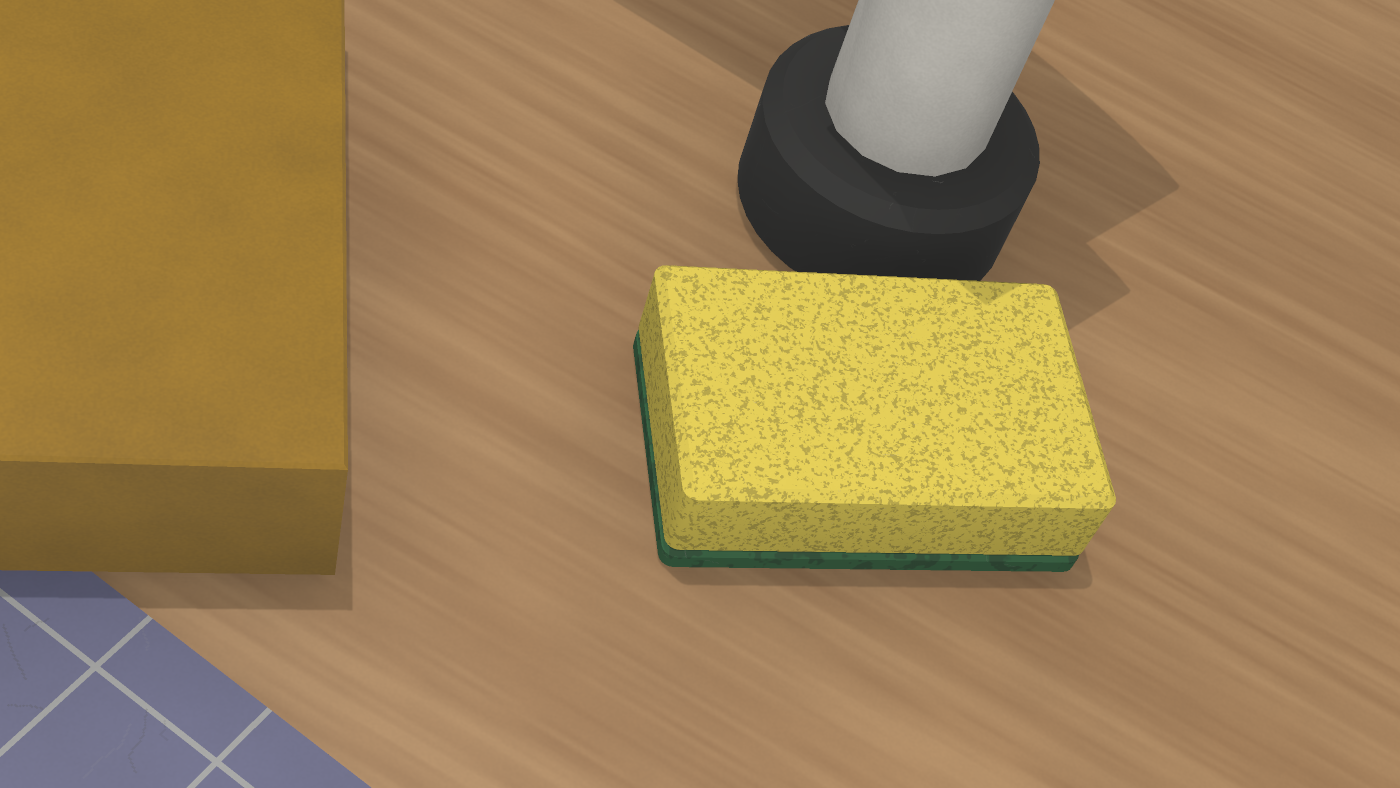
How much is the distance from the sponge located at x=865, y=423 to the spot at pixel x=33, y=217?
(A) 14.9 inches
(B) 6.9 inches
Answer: B
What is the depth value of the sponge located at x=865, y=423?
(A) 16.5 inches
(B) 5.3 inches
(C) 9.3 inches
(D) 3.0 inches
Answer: A
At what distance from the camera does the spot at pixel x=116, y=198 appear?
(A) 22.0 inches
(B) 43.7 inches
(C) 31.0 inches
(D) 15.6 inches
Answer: D
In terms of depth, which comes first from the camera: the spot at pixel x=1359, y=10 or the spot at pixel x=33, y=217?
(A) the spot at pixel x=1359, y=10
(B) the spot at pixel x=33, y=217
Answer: B
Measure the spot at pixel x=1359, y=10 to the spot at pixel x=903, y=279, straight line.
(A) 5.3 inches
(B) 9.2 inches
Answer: B
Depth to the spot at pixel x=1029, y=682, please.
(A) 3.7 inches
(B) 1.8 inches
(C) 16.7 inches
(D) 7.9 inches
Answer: C
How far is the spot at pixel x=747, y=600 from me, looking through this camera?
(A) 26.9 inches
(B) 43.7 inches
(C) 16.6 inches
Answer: C
